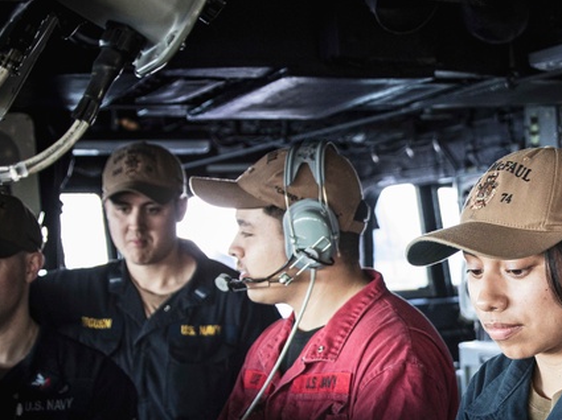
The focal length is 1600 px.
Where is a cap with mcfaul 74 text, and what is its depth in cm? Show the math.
Location: (299, 188)
Edge pixels: (189, 182), (362, 192)
Span in pixels = sqrt((362 - 189)^2 + (192 - 182)^2) = 173 px
Real span ≈ 26.9 cm
Distance = focal length * real span / span in pixels = 1600 * 26.9 / 173 = 248.8 cm
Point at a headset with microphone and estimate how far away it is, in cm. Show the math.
Location: (300, 222)
Edge pixels: (278, 283), (328, 143)
Span in pixels = sqrt((328 - 278)^2 + (283 - 143)^2) = 149 px
Real span ≈ 22.1 cm
Distance = focal length * real span / span in pixels = 1600 * 22.1 / 149 = 237.3 cm
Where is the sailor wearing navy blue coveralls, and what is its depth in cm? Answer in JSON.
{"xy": [171, 388], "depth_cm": 303.8}
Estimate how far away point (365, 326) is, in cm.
231.9
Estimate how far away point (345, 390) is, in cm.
228.5
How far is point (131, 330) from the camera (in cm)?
313.1
